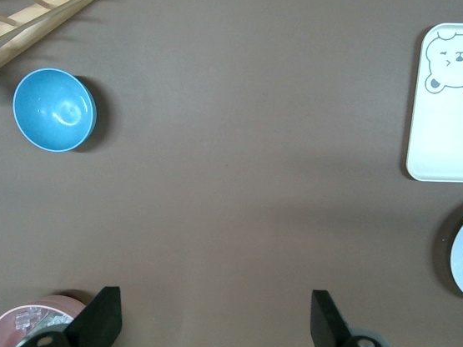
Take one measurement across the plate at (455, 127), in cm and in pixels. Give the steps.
True size ≈ 27.0 cm
Edges: (453, 23), (453, 181)
Size in pixels = 181 - 23 = 158 px
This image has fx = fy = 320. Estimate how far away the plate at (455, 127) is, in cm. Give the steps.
Depth = focal length × true size / size in pixels = 320 × 27.0 / 158 = 54.7 cm
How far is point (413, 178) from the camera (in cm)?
59.1
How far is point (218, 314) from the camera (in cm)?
65.2
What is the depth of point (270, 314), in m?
0.649
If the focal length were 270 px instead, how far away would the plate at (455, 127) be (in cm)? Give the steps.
Depth = focal length × true size / size in pixels = 270 × 27.0 / 158 = 46.1 cm
